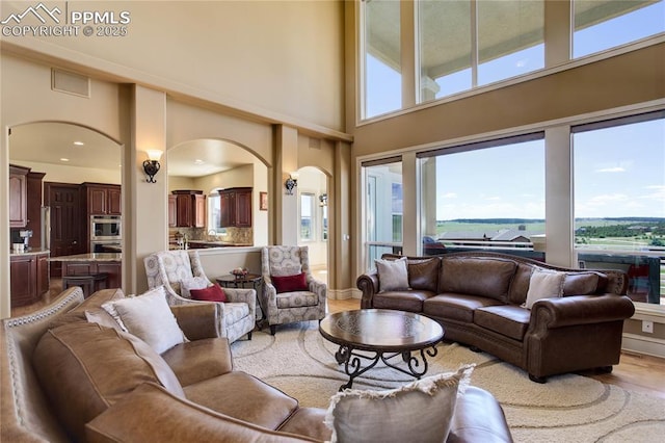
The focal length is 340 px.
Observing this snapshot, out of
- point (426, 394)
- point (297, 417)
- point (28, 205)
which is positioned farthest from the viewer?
point (28, 205)

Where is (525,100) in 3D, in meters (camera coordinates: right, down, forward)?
(2.54, -1.60, 4.47)

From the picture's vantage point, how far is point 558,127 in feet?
13.7

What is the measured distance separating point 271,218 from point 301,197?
15.1 ft

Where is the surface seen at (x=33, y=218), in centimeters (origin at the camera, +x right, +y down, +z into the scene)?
(-680, -6, 771)

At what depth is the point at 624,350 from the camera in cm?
376

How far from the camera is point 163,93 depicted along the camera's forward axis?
160 inches

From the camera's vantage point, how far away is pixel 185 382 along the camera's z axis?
185 centimetres

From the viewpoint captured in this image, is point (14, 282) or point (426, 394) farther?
point (14, 282)

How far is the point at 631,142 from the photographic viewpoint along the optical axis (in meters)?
3.83

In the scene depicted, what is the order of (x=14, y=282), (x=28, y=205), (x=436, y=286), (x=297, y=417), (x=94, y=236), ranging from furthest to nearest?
(x=94, y=236) > (x=28, y=205) > (x=14, y=282) > (x=436, y=286) > (x=297, y=417)

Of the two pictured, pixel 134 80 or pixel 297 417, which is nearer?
pixel 297 417

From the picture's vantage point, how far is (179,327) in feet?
8.23

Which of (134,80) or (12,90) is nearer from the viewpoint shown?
(12,90)

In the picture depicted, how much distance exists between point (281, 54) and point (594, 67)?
169 inches

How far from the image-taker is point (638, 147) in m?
3.79

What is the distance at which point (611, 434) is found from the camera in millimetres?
2215

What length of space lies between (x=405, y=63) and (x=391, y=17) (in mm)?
1066

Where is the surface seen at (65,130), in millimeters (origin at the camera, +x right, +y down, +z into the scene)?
(-4363, -1488, 5547)

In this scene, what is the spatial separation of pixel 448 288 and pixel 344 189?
8.97 feet

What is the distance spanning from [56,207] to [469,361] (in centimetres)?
1015

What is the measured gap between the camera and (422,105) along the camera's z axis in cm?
543

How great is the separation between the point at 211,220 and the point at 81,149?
390 cm
